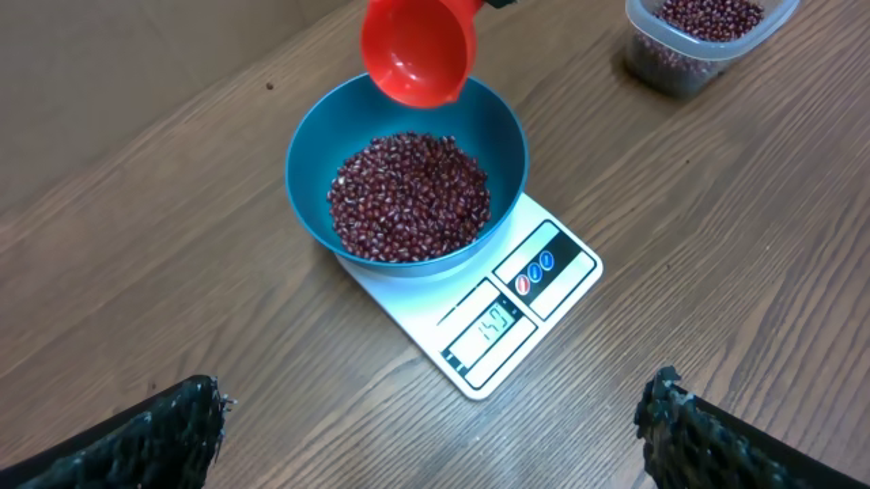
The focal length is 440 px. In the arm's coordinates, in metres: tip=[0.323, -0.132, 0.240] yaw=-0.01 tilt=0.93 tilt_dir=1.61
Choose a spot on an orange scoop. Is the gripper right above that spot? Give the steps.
Orange scoop: pixel (418, 31)
Spot straight below the gripper: (457, 449)
Gap right in the image ≈ -0.014 m
Gap up in the image ≈ 0.197 m
Image right, in the arm's axes = (cos(yaw), sin(yaw)) = (cos(-0.01), sin(-0.01)) = (1.000, -0.010)
Image up, in the arm's axes = (-sin(yaw), cos(yaw)) = (0.010, 1.000)
Move = gap right * image right + gap up * image up = -0.014 * (1.000, -0.010) + 0.197 * (0.010, 1.000) = (-0.012, 0.197) m
New position = tip + move = (0.323, -0.132) + (-0.012, 0.197) = (0.311, 0.065) m
Length of the move = sqrt((-0.012)^2 + 0.197^2) = 0.197 m
Lined up (within 0.02 m)? 0.197 >= 0.02, so no
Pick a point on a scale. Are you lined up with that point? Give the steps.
Scale: pixel (479, 311)
Spot straight below the gripper: (457, 449)
Gap right in the image ≈ 0.018 m
Gap up in the image ≈ 0.095 m
Image right, in the arm's axes = (cos(yaw), sin(yaw)) = (cos(-0.01), sin(-0.01)) = (1.000, -0.010)
Image up, in the arm's axes = (-sin(yaw), cos(yaw)) = (0.010, 1.000)
Move = gap right * image right + gap up * image up = 0.018 * (1.000, -0.010) + 0.095 * (0.010, 1.000) = (0.019, 0.095) m
New position = tip + move = (0.323, -0.132) + (0.019, 0.095) = (0.342, -0.037) m
Length of the move = sqrt(0.019^2 + 0.095^2) = 0.097 m
Lined up (within 0.02 m)? 0.097 >= 0.02, so no
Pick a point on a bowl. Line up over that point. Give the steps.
Bowl: pixel (355, 116)
Spot straight below the gripper: (457, 449)
Gap right in the image ≈ -0.076 m
Gap up in the image ≈ 0.239 m
Image right, in the arm's axes = (cos(yaw), sin(yaw)) = (cos(-0.01), sin(-0.01)) = (1.000, -0.010)
Image up, in the arm's axes = (-sin(yaw), cos(yaw)) = (0.010, 1.000)
Move = gap right * image right + gap up * image up = -0.076 * (1.000, -0.010) + 0.239 * (0.010, 1.000) = (-0.074, 0.240) m
New position = tip + move = (0.323, -0.132) + (-0.074, 0.240) = (0.249, 0.108) m
Length of the move = sqrt((-0.074)^2 + 0.240^2) = 0.251 m
Lined up already (within 0.02 m)? 0.251 >= 0.02, so no
